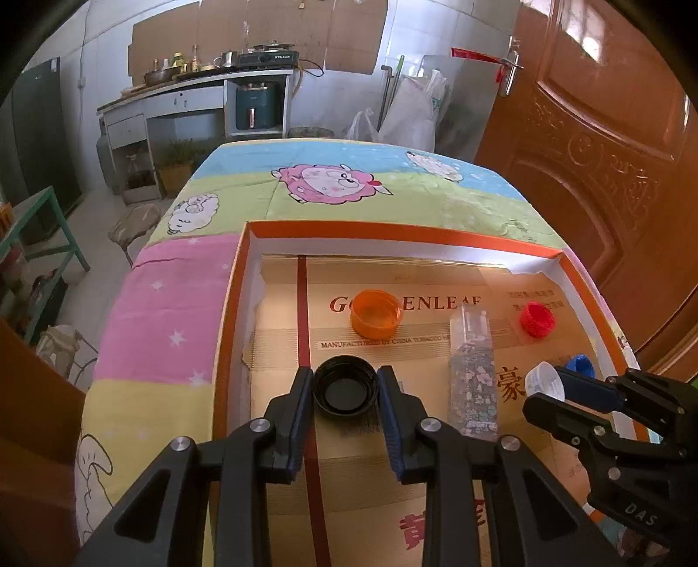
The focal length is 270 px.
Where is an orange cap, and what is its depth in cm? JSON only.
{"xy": [376, 314], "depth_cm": 15.9}
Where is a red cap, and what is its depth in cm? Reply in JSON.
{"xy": [538, 319], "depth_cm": 17.0}
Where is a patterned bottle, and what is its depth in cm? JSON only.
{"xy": [472, 372], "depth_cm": 12.3}
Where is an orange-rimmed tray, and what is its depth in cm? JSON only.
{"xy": [393, 232], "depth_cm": 18.2}
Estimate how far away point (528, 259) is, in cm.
21.3
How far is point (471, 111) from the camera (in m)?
1.023
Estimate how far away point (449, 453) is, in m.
0.065
